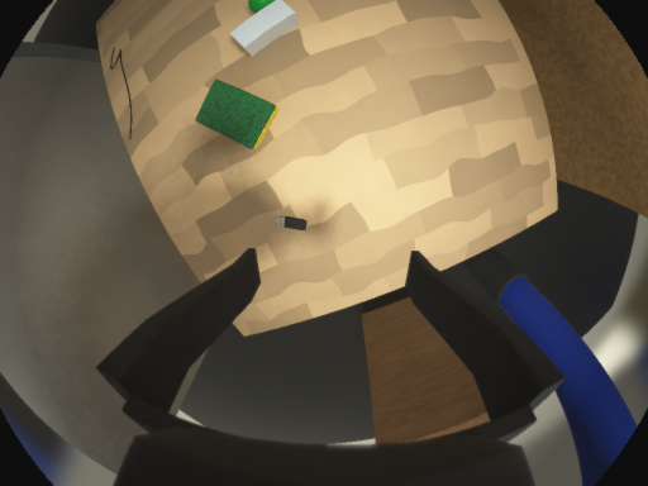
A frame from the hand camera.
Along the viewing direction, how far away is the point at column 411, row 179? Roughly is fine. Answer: About 29 cm.
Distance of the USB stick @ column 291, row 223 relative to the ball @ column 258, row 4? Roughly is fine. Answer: About 32 cm.
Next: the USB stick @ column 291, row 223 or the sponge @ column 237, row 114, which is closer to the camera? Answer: The sponge.
